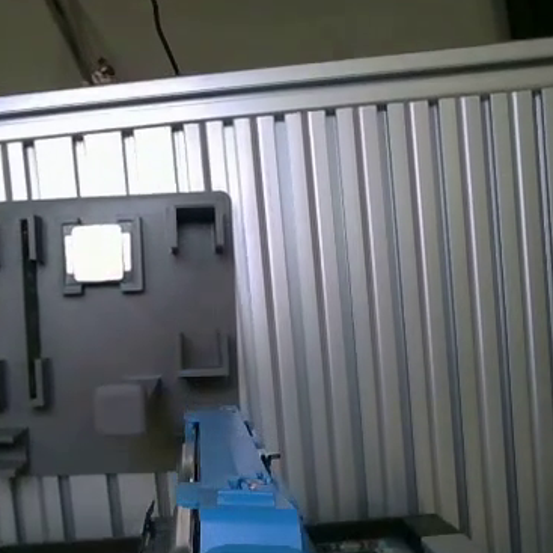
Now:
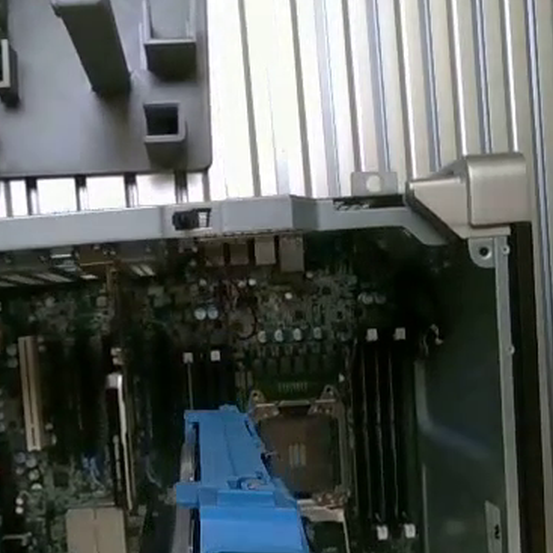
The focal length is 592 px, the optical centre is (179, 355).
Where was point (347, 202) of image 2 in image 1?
out of view
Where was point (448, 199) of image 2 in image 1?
out of view
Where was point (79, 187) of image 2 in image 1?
[110, 485]
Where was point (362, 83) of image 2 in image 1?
[389, 386]
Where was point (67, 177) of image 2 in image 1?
[98, 475]
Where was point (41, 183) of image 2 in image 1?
[73, 480]
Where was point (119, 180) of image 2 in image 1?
[150, 478]
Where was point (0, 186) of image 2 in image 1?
[33, 482]
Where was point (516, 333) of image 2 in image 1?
out of view
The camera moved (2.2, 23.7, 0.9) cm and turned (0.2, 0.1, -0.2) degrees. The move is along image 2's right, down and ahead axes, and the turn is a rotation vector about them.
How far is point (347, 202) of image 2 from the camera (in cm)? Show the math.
Match in image 1: out of view, so can't triangulate
Depth by eye ≈ 31.0 cm
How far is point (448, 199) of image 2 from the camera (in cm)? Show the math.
Match in image 1: out of view, so can't triangulate
Depth by eye ≈ 29.5 cm
